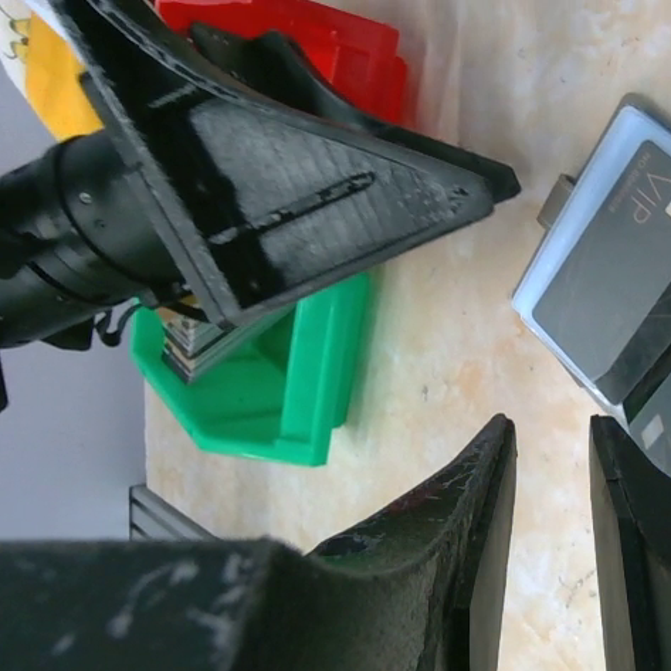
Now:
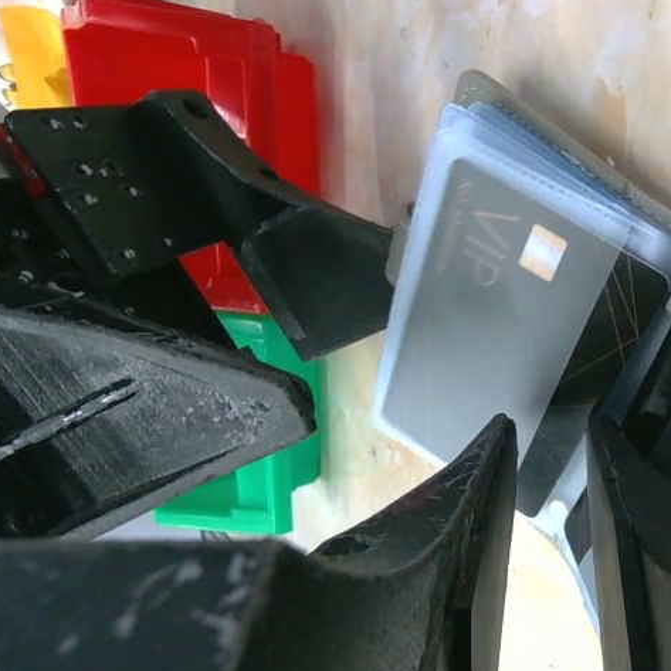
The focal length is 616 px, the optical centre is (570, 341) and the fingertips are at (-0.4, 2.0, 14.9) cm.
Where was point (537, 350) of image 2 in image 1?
[653, 274]
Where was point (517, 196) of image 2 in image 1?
out of view
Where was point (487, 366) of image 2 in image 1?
[621, 279]
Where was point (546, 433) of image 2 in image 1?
[645, 334]
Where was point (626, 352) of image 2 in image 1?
out of view
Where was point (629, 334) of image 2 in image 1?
out of view
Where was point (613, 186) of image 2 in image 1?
out of view
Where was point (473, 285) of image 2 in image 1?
[630, 222]
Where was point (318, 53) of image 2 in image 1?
[416, 57]
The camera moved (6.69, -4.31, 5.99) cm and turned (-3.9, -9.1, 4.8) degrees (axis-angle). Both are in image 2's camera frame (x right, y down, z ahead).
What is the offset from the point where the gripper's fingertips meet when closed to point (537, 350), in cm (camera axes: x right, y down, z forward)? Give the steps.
Same point in image 1: (653, 274)
Lens distortion: small
Without the rotation = (653, 274) rotated by (3.9, 9.1, -4.8) degrees = (749, 217)
Disparity in x = 749 - 537 = 212 px
Pixels from centre = 749 - 570 = 179 px
Depth = (focal length × move right - pixels from centre × move ahead) / disparity = (616 × 6.69 - 179 × 5.99) / 212 = (4121.04 - 1072.21) / 212 = 3048.83 / 212 = 14.4 cm
Right of the camera = (x - centre x) × depth / focal length = (537 - 570) × 14.4 / 616 = -0.8 cm
Down from the camera = (y - centre y) × depth / focal length = (350 - 341) × 14.4 / 616 = 0.2 cm
From the fingertips = (right, down, depth) - fingertips = (-0.8, 0.2, 14.4) - (-0.4, 2.0, 14.9) = (-0.4, -1.8, -0.5) cm
Would the fingertips close on that exact spot? maybe
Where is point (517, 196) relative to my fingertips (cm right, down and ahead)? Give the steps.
Same point in image 1: out of view, so can't triangulate
Depth ≈ 13.0 cm
Right of the camera = (x - centre x) × depth / focal length = (517 - 570) × 13.0 / 616 = -1.1 cm
Down from the camera = (y - centre y) × depth / focal length = (196 - 341) × 13.0 / 616 = -3.1 cm
From the fingertips = (right, down, depth) - fingertips = (-1.1, -3.1, 13.0) - (-0.4, 2.0, 14.9) = (-0.7, -5.1, -1.9) cm
Would the fingertips close on that exact spot? no
